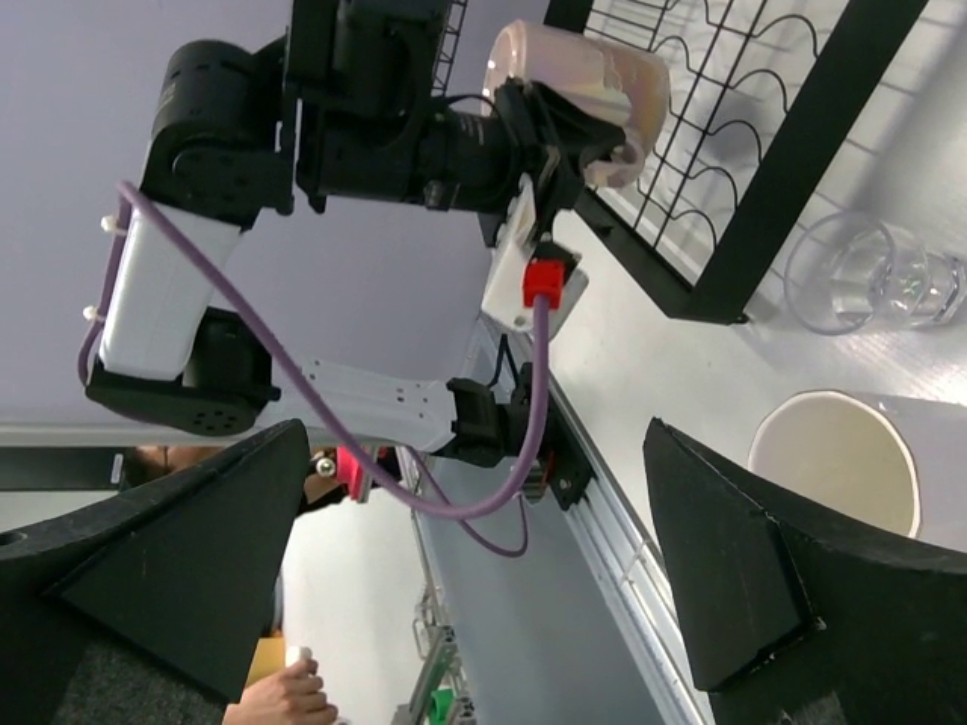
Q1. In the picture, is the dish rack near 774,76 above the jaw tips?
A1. Yes

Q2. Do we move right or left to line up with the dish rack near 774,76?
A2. Right

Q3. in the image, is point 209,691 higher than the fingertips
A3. No

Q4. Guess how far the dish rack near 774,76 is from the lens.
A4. 426mm

